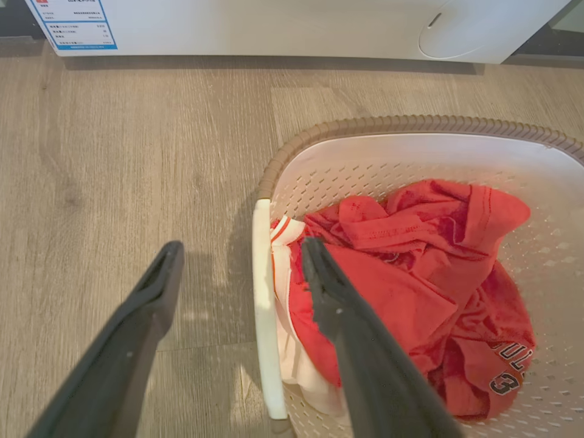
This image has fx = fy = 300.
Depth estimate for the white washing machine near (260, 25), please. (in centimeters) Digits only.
32
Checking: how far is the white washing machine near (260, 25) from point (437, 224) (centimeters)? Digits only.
27
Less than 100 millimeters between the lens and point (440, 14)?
No.
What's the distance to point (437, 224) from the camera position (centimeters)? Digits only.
29
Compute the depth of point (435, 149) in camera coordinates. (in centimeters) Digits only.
25
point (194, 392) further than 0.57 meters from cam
No.
